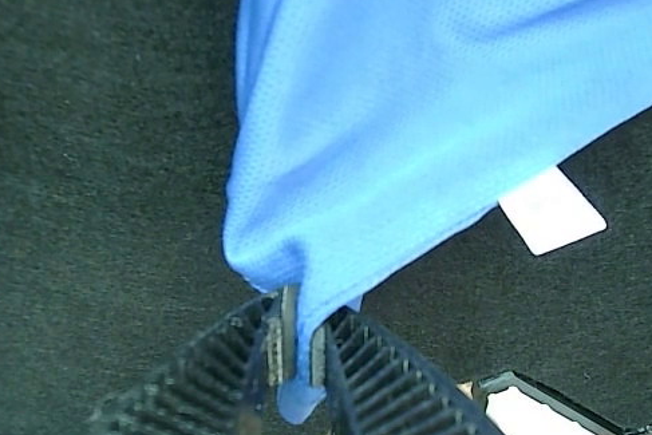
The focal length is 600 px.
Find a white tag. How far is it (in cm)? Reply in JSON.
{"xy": [553, 210], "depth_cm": 19.2}
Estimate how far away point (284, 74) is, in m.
0.133
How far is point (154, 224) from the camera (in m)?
0.181
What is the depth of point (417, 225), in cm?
14.6
